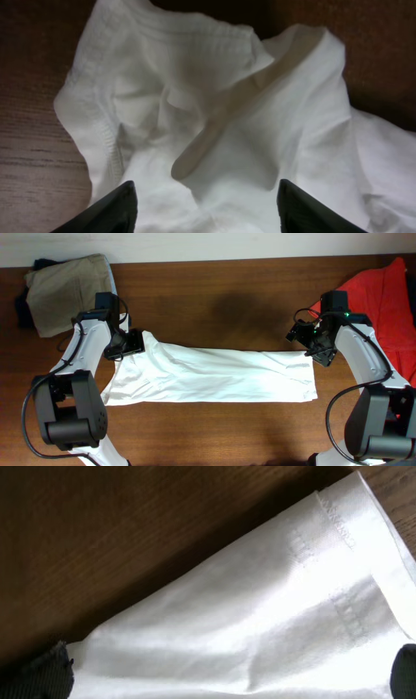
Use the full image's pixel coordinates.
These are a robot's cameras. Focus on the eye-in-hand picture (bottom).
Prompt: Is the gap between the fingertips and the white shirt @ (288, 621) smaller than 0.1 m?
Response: Yep.

